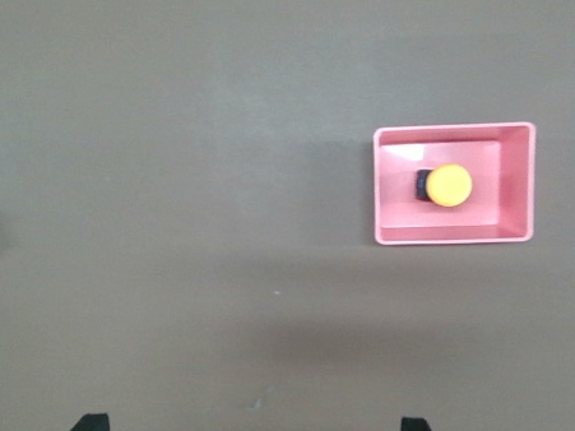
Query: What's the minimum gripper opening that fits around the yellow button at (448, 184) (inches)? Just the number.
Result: 1.6
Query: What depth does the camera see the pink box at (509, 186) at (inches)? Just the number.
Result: 19.6
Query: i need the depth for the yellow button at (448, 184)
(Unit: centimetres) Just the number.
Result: 44.8
